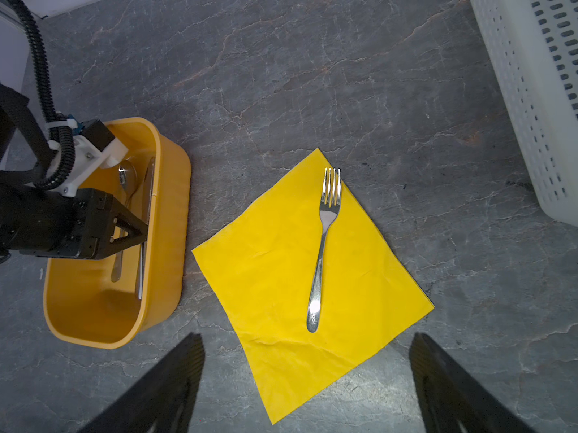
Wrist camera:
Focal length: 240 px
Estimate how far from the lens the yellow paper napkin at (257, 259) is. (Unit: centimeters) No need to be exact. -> 29 centimeters
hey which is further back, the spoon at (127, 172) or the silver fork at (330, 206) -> the spoon
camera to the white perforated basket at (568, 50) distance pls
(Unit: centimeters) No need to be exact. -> 23 centimeters
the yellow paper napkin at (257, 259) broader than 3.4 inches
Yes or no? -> yes
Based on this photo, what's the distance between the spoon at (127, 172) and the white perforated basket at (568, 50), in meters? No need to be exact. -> 0.53 meters
